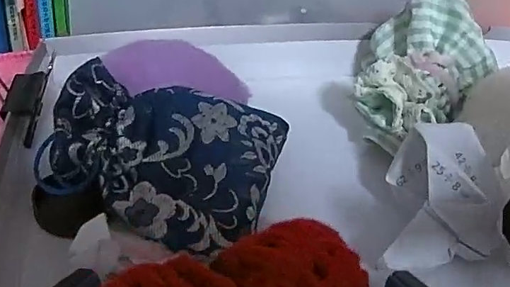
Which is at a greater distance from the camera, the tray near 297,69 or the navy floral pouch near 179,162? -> tray
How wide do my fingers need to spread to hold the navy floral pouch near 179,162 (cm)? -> 8.5
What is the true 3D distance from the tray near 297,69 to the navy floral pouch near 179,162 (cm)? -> 12.4
